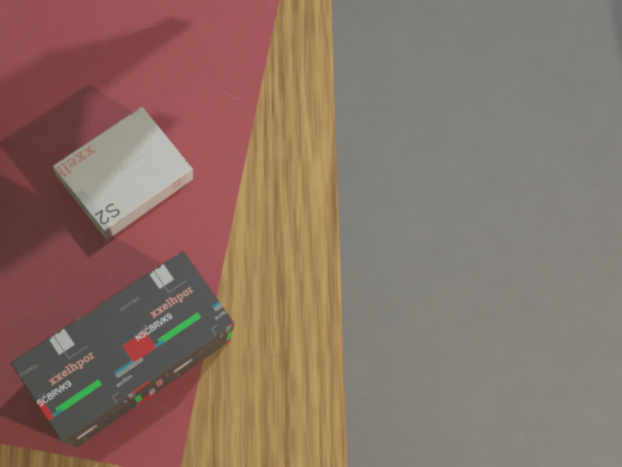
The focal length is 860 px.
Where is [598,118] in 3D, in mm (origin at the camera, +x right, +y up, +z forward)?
(518, 207, 1559)

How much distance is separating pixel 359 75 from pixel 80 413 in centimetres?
105.5

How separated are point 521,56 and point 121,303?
3.818ft

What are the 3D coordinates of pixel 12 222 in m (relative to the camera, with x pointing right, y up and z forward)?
(-0.236, 0.008, 0.685)

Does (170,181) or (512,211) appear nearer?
(170,181)

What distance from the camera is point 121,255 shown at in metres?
0.689

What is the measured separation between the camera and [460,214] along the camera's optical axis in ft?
4.832

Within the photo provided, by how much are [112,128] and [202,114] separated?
0.264ft

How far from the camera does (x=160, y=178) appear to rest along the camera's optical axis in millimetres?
683

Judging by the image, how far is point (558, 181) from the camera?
151.4 cm

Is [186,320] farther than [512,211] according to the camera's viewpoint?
No

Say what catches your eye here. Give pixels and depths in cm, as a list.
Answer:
- box [124, 172]: 68.1 cm

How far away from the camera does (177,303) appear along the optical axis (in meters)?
0.603

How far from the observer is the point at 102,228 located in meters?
0.667

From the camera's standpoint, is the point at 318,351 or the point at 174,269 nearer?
the point at 174,269

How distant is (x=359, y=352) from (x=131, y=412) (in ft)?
2.495

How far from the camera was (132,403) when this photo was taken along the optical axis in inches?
24.73

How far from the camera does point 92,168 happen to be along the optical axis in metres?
0.679
